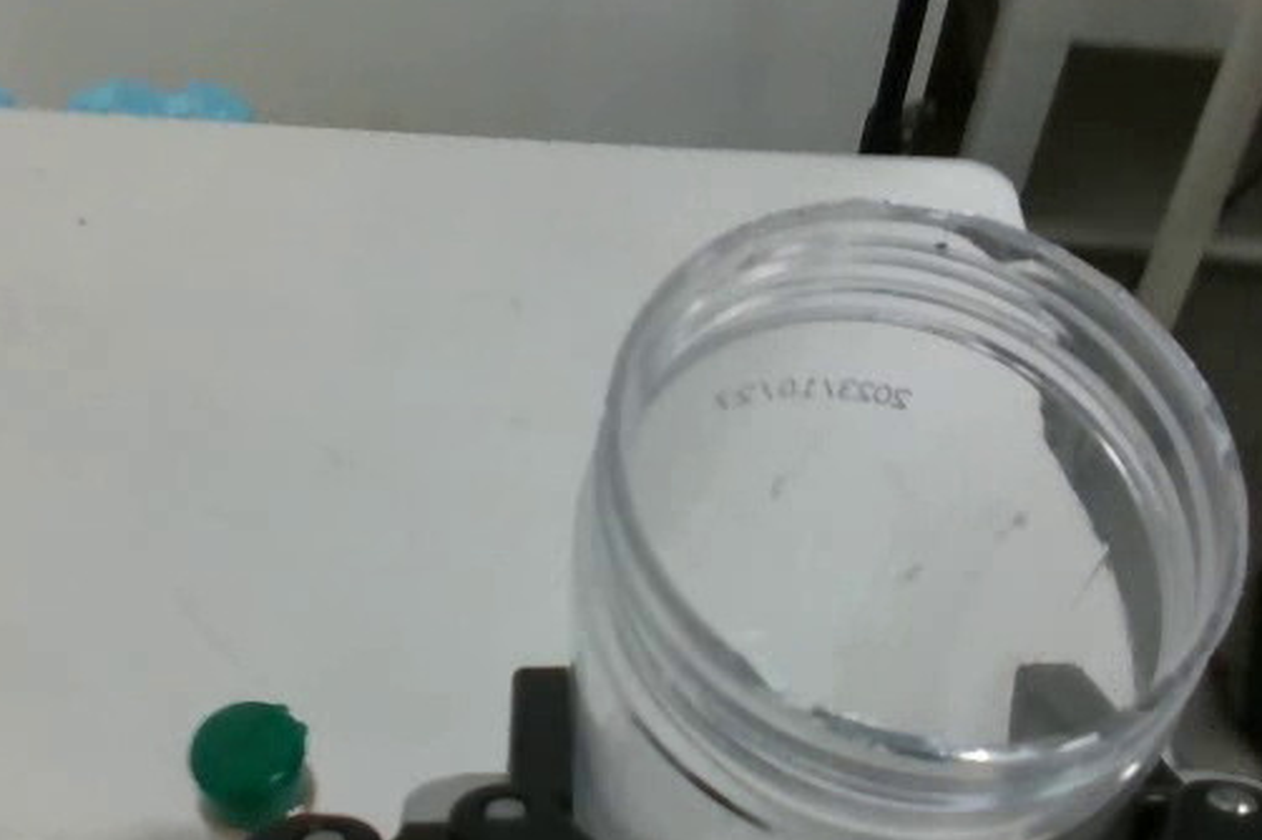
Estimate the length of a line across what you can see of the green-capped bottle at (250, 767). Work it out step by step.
Physical size ≈ 3.7 cm
Opposite edges: (189, 767), (307, 767)
Apparent size = 307 − 189 = 118 px
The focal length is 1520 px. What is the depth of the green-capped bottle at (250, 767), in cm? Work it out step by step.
Distance = focal length × physical size ÷ apparent size = 1520 × 3.7 ÷ 118 = 47.7 cm
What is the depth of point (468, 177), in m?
0.838
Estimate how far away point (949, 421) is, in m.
0.183
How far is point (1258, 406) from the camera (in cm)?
155.5
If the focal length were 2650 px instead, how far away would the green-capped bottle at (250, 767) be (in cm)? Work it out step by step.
Distance = focal length × physical size ÷ apparent size = 2650 × 3.7 ÷ 118 = 83.1 cm
